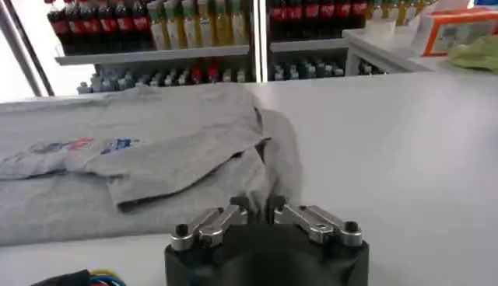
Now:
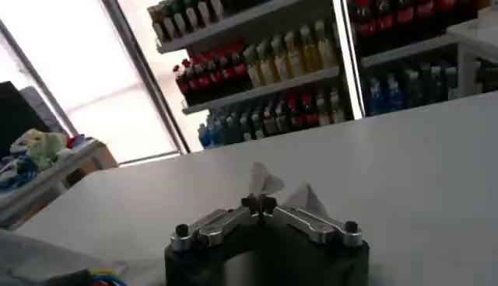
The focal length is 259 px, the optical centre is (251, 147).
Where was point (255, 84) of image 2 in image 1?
[158, 45]
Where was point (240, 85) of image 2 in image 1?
[139, 42]
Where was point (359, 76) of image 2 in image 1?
[266, 60]
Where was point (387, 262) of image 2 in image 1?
[307, 204]
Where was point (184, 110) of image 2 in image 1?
[59, 59]
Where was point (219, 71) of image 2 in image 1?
[113, 18]
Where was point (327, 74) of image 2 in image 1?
[238, 51]
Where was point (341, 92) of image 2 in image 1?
[248, 74]
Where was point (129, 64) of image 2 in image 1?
out of view
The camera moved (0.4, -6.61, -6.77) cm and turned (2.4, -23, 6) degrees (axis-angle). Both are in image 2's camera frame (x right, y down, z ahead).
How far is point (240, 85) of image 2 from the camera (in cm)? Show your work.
Match in image 1: (139, 42)
Lens distortion: small
Without the rotation = (139, 42) rotated by (-2.4, 23, -6) degrees = (241, 69)
Parallax in y = 69 - 85 = -16 px
Pixels from centre = 69 - 147 = -78 px
Depth = (focal length * move down - pixels from centre * move ahead) / parallax = (259 * (-6.61) - (-78) * (-6.77)) / (-16) = (-1711.99 - 528.06) / (-16) = -2240.05 / (-16) = 140.0 cm
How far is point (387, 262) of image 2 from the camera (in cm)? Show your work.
Match in image 1: (307, 204)
Lens distortion: small
Without the rotation = (307, 204) rotated by (-2.4, 23, -6) degrees = (443, 215)
Parallax in x = 443 - 387 = 56 px
Pixels from centre = 443 - 251 = 192 px
Depth = (focal length * move right - pixels from centre * move ahead) / parallax = (259 * 0.4 - 192 * (-6.77)) / 56 = (103.6 - (-1299.84)) / 56 = 1403.44 / 56 = 25.1 cm
